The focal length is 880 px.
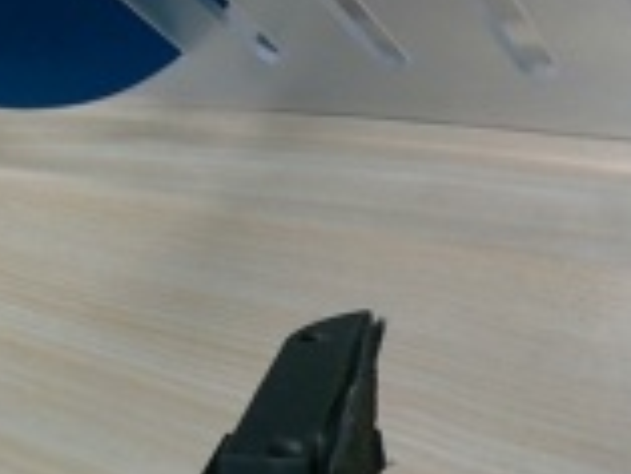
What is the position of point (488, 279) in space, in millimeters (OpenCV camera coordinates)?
(42, 10, 206)

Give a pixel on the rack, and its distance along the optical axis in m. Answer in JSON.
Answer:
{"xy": [560, 26], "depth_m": 0.170}

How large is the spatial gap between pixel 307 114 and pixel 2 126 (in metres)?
0.15

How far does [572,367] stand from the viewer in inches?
7.23

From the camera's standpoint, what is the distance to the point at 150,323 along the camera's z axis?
264mm

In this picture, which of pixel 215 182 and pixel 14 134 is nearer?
pixel 215 182

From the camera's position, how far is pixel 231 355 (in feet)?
0.79

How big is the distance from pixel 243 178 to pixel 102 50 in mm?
52

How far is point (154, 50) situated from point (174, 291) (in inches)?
2.65

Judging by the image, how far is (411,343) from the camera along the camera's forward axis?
0.686ft

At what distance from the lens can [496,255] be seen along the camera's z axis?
0.681 feet

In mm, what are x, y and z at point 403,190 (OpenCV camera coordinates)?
(24, -12, 233)

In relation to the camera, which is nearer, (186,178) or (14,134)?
(186,178)

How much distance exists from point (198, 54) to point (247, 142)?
0.03 metres

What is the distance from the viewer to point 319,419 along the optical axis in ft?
0.26

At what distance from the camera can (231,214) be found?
0.870ft

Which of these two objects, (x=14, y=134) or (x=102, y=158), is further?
(x=14, y=134)

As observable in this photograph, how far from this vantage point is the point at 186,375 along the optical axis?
0.807ft
